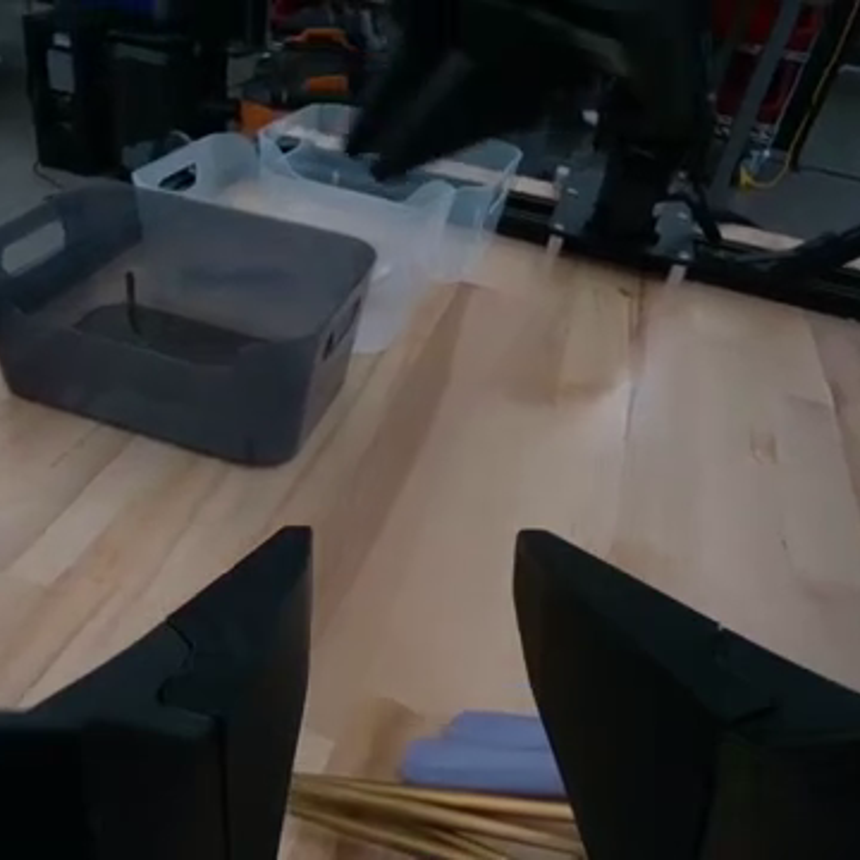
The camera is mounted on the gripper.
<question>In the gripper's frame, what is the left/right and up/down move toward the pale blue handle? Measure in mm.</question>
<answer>right 41; down 154</answer>
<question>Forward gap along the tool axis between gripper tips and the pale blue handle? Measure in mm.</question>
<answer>134</answer>
